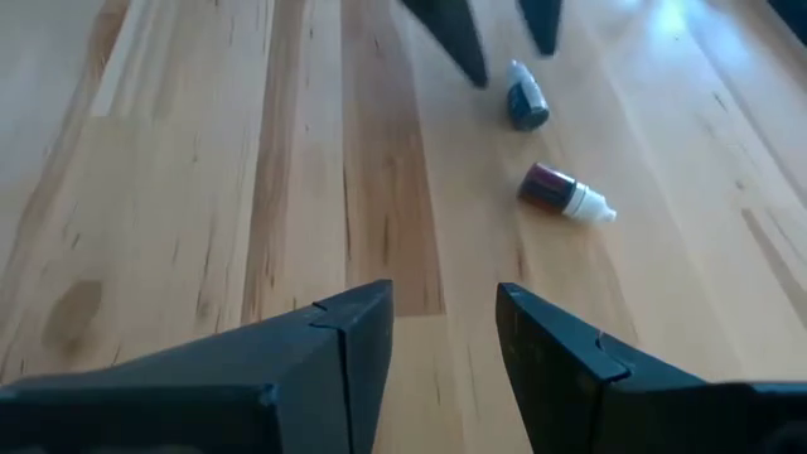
In gripper-forward terms, how far away is the bottle seen at x=550, y=189 from the tips (mm)?
About 103 millimeters

need to line the fingers up with the bottle seen at x=550, y=189, which way, left or right?
Right

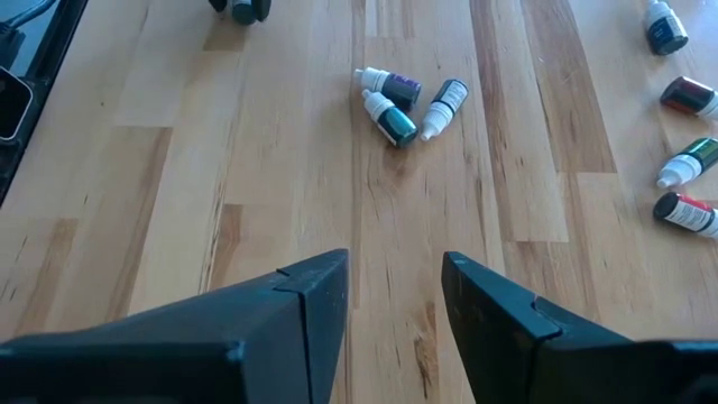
In gripper-forward terms, how far away is the white cap seen at x=681, y=170 from the tips (mm)?
About 131 millimeters

need to line the fingers up with the white cap seen at x=681, y=170, which way, left or right?
Right

